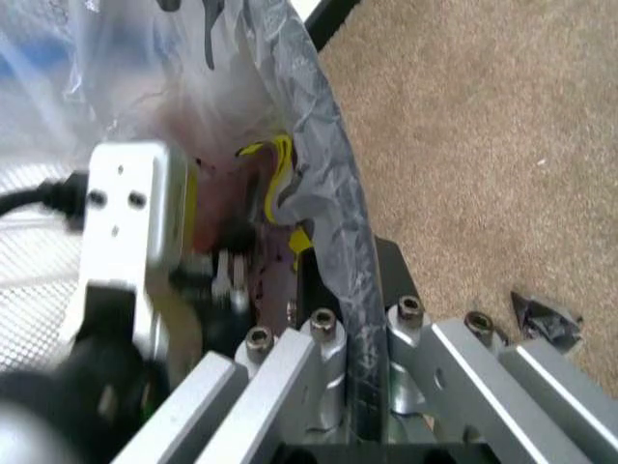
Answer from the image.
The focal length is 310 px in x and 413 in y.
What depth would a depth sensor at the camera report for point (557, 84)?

The camera is 34.6 centimeters from point (557, 84).

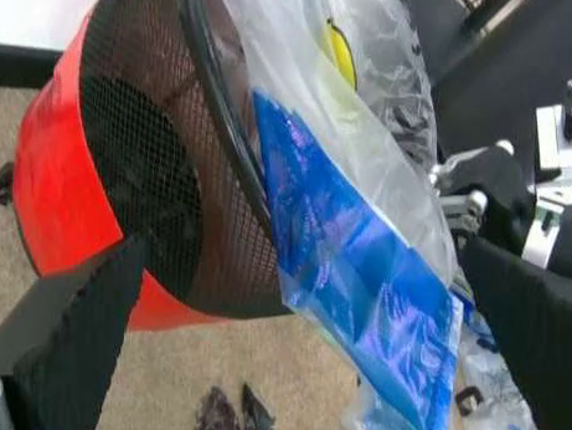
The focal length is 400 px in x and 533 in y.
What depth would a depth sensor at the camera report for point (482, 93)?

The camera is 73.3 centimeters from point (482, 93).

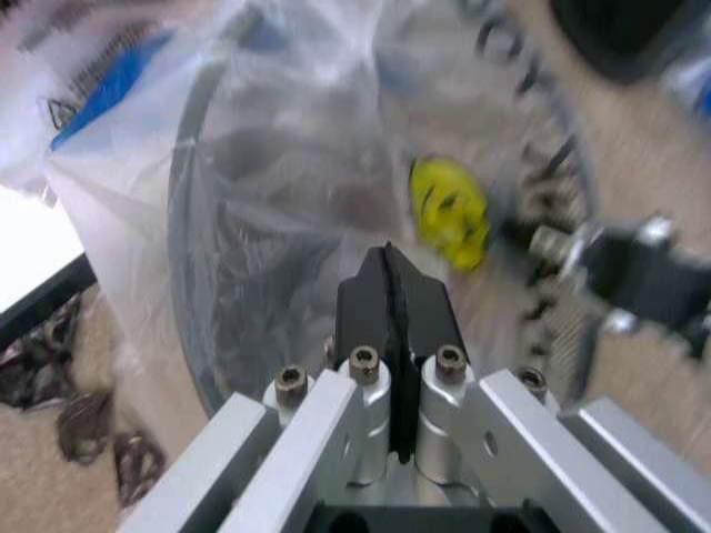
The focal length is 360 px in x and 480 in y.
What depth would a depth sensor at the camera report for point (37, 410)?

The camera is 45.6 centimeters from point (37, 410).

